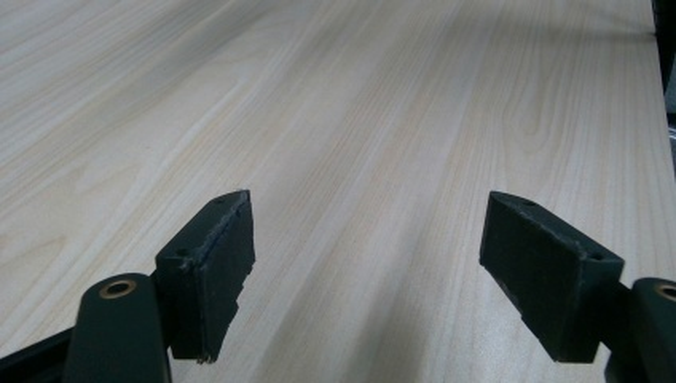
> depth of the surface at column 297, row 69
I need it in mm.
Estimated at 206 millimetres.
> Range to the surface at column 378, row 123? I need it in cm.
18.4 centimetres.
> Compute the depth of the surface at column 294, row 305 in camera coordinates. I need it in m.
About 0.129 metres.
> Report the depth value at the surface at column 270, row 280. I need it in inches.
Maybe 5.3 inches.
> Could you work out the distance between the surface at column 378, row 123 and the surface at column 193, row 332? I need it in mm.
About 141 millimetres, straight-line.
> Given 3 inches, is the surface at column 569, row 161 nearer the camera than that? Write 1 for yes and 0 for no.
0
